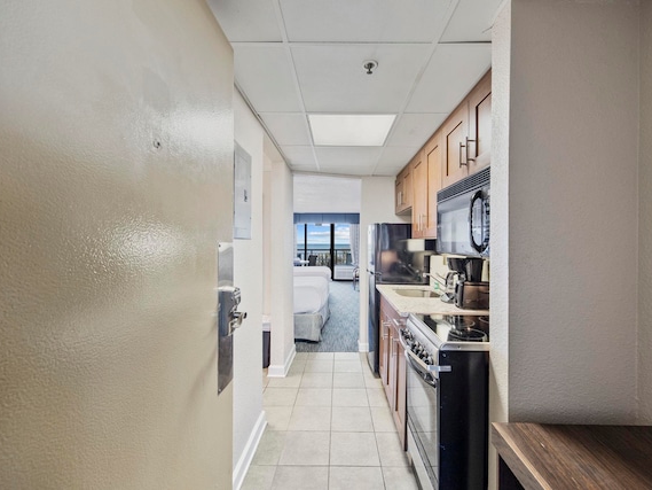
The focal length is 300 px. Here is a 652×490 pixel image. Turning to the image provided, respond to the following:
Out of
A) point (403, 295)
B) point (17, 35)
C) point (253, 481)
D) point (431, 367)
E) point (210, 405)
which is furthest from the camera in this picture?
point (403, 295)

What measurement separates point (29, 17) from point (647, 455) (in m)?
1.61

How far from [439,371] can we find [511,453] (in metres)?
0.40

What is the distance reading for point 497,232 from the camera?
3.64ft

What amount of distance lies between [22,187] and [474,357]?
1398 mm

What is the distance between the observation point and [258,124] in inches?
82.0

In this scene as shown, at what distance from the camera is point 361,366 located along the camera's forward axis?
10.8 ft

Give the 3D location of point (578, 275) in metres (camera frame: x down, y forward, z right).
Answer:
(0.11, 1.03, 0.88)

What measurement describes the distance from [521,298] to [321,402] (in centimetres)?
203

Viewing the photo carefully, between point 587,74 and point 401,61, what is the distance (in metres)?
0.71

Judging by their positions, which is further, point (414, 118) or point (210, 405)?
point (414, 118)

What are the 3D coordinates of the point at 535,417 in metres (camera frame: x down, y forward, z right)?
(0.60, 1.02, 0.73)

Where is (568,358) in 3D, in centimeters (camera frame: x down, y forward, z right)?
(40, 103, 85)

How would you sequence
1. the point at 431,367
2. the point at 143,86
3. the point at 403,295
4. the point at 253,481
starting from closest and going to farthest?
the point at 143,86 → the point at 431,367 → the point at 253,481 → the point at 403,295

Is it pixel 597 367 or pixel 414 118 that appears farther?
pixel 414 118

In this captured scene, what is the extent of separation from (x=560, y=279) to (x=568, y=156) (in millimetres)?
431

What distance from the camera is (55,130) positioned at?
442 millimetres

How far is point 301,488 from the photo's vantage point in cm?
167

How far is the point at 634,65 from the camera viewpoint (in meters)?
1.01

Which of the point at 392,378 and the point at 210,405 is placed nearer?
the point at 210,405

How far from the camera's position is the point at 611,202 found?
102 centimetres

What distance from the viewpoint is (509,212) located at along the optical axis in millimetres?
1040

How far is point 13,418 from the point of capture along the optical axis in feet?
1.27
